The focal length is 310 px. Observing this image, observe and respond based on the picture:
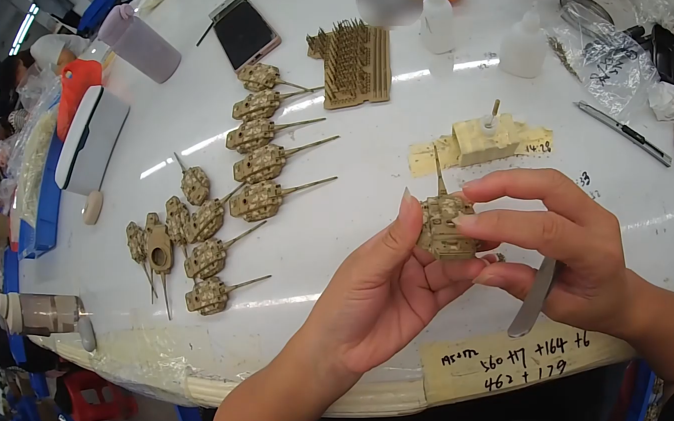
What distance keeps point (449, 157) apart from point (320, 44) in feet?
0.688

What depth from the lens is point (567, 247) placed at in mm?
103

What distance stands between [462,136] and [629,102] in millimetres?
206

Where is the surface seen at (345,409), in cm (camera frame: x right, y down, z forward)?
(0.0, 18.5, 24.5)

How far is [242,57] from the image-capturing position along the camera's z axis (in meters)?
0.374

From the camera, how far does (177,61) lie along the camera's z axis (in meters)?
0.443

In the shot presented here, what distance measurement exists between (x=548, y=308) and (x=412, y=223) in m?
0.087

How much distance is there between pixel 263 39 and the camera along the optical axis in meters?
0.368

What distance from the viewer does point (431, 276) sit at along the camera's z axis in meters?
0.187

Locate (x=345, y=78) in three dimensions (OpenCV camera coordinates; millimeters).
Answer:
(4, -141, 308)

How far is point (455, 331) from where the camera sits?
0.230m

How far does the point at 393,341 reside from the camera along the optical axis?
0.173 m

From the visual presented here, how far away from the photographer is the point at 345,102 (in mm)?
306

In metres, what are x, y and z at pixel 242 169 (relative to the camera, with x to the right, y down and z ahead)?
(-0.104, -0.044, 0.320)

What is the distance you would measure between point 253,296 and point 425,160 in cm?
21.9

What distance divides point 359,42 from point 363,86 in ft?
0.222

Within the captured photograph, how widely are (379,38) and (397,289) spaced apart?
28.0 cm

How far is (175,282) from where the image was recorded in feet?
1.142
